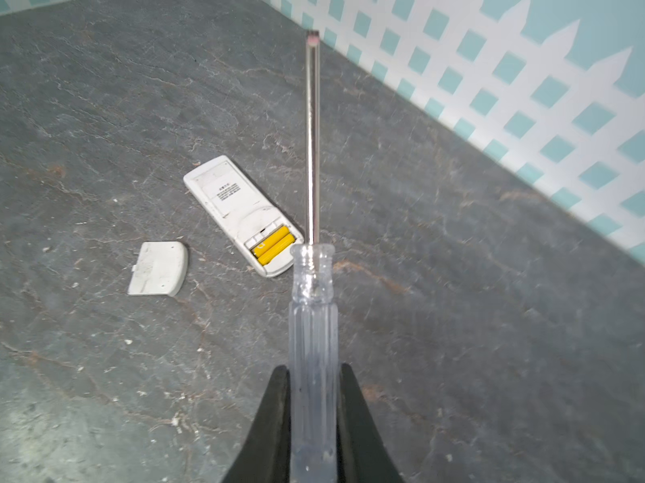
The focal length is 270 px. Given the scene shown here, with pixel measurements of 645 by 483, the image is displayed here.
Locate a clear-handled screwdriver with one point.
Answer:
(313, 301)

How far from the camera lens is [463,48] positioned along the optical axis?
39.7 cm

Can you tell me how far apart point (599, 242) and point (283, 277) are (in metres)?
0.43

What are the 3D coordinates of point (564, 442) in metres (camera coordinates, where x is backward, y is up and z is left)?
(-0.256, -0.168, -0.216)

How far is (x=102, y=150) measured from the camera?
29.8 cm

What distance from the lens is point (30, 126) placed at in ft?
0.96

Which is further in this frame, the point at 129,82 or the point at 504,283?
the point at 129,82

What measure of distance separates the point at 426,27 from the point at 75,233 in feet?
1.71

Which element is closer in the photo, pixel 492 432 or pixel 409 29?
pixel 492 432

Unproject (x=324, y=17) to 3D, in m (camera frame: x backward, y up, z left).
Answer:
(-0.498, 0.397, -0.003)

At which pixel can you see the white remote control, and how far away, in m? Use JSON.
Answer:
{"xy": [227, 196], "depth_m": 0.284}

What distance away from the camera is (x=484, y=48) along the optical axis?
1.248 feet

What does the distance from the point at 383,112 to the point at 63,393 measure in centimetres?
47.1

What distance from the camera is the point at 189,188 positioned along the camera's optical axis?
28.9cm

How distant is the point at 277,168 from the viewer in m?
0.33

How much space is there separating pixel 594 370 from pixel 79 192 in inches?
22.02

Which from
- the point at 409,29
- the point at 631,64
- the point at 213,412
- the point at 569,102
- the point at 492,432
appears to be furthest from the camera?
the point at 409,29

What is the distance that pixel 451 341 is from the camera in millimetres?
277

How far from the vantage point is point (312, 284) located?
0.09 metres
